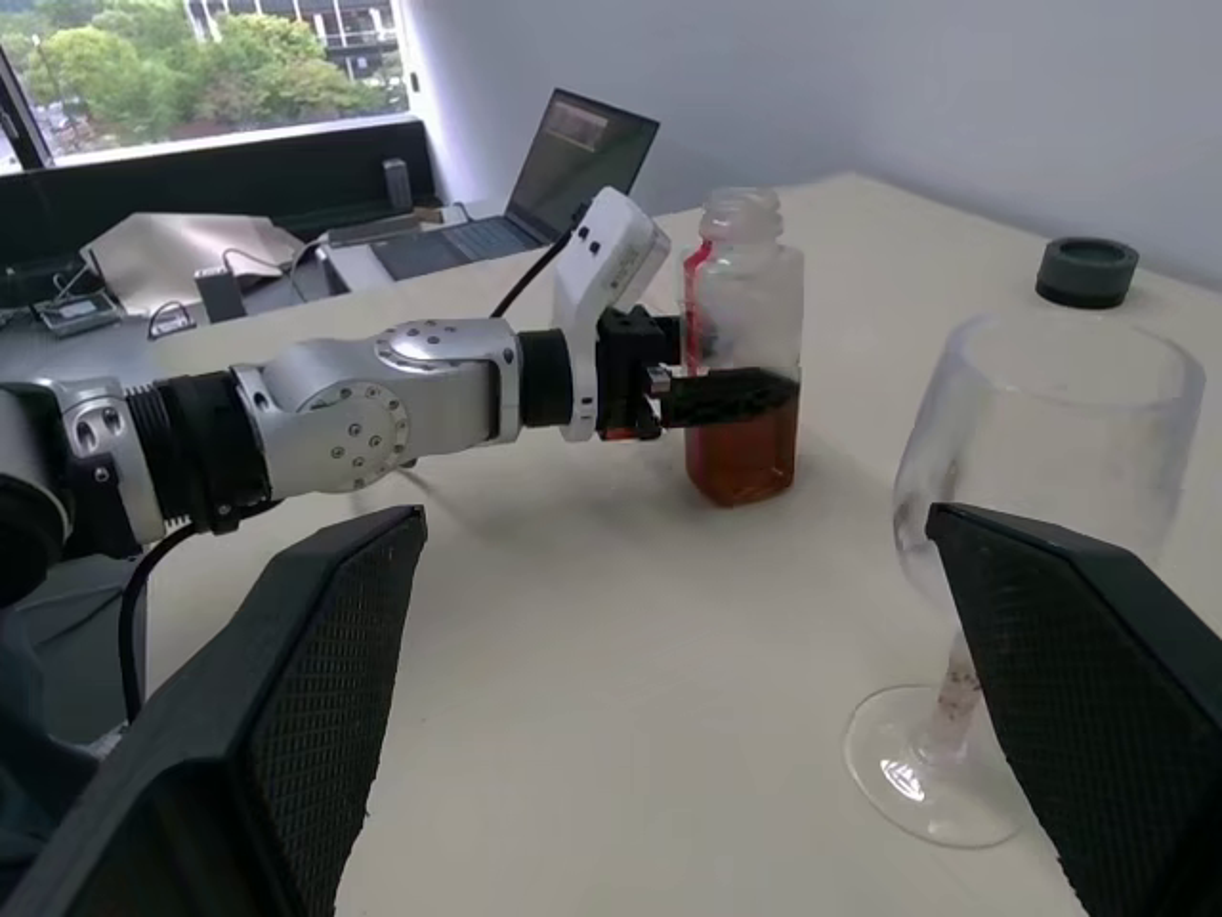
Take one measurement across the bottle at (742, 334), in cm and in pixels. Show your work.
True size ≈ 15.7 cm
Edge pixels: (742, 190), (742, 503)
Size in the image = 503 − 190 = 313 px
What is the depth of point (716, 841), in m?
0.264
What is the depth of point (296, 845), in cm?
6.4
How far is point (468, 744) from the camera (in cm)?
29.8
